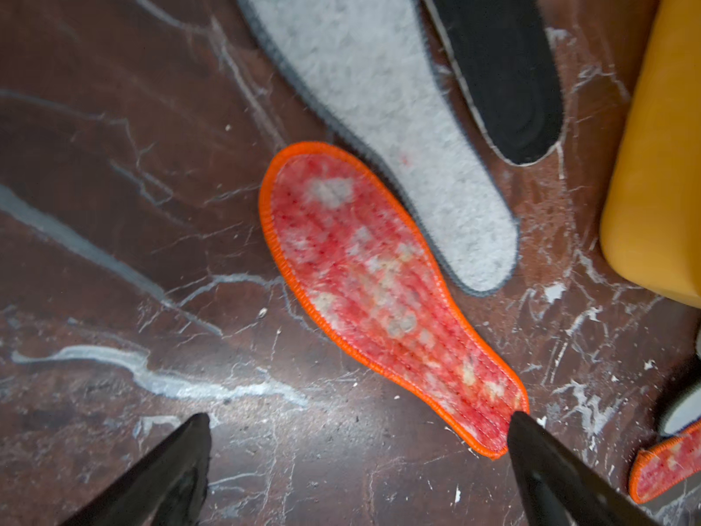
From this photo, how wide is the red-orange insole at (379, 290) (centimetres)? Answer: Approx. 7.1 cm.
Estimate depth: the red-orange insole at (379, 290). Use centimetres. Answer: Approx. 16.3 cm.
